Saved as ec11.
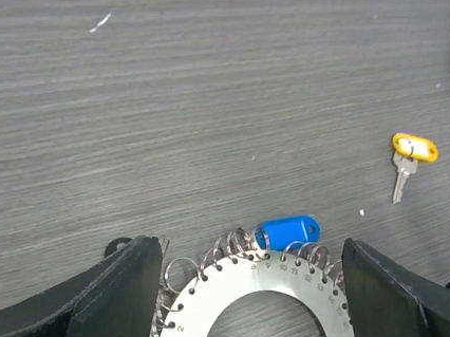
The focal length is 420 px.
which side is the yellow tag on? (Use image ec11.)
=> right
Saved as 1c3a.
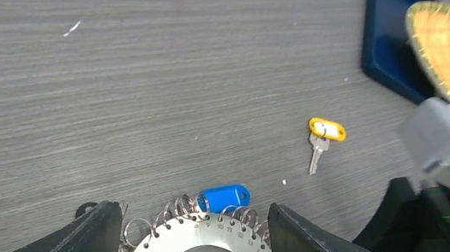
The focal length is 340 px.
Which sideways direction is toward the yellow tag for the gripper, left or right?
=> right
